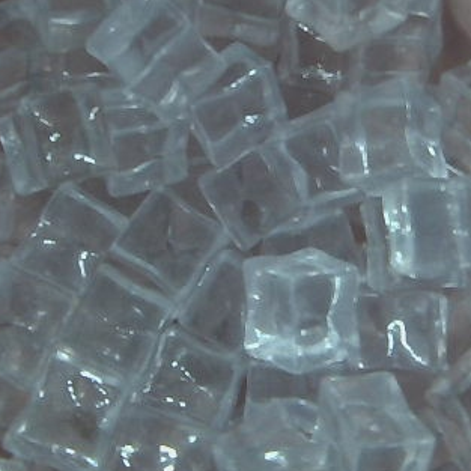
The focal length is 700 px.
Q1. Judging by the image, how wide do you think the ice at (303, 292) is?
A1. 2.7 centimeters

